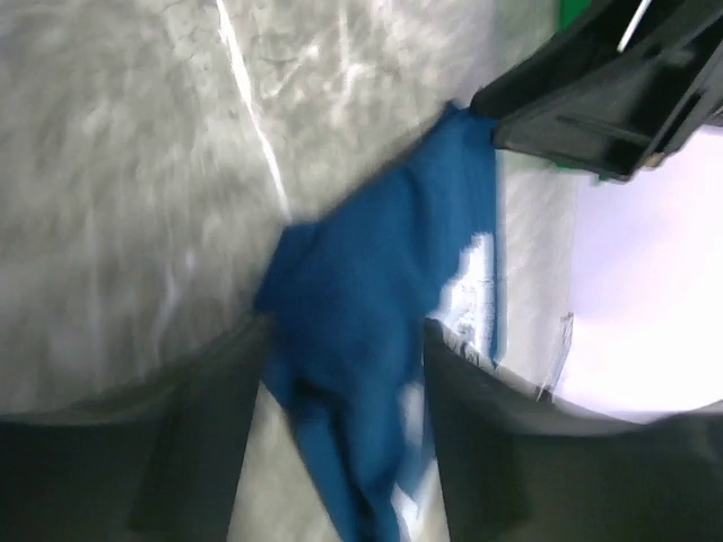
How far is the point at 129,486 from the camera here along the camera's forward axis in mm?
64

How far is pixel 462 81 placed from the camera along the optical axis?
0.287m

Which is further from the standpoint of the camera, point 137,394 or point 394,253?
point 394,253

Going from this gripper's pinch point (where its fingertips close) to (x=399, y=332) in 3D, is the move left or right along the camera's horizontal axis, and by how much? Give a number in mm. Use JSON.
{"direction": "right", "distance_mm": 23}

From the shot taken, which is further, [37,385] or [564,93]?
[564,93]

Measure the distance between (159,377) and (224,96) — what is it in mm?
93

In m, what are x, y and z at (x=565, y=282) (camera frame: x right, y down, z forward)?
(0.349, 0.015, 0.748)

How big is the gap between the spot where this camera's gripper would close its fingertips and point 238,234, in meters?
0.048

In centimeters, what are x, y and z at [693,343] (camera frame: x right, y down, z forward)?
(57.8, 12.1, 75.8)

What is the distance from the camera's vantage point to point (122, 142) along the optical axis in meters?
0.117

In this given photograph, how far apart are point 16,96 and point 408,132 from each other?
180 mm

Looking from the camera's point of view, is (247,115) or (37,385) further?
(247,115)

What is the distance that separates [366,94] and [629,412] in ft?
3.118

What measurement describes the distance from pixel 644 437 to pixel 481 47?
1.057 ft

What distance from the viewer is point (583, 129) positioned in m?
0.233

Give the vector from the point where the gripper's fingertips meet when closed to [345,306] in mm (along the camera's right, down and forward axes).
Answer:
(0, -5, 23)

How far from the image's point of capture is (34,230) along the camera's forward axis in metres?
0.103

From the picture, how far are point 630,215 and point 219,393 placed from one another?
786 mm

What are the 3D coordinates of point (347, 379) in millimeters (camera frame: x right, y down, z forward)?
(-5, 43, 177)

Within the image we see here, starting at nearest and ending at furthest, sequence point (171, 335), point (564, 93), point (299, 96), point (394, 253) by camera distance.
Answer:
point (171, 335) < point (299, 96) < point (394, 253) < point (564, 93)

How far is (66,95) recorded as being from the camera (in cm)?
10.5

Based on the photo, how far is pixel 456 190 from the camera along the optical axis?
0.768ft

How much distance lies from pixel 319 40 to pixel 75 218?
11.4cm

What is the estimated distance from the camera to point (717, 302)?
706 mm

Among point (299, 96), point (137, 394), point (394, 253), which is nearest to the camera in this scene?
point (137, 394)

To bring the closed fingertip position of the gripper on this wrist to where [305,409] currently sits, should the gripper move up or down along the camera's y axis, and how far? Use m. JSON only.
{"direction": "down", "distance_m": 0.039}

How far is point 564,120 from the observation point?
0.229 m
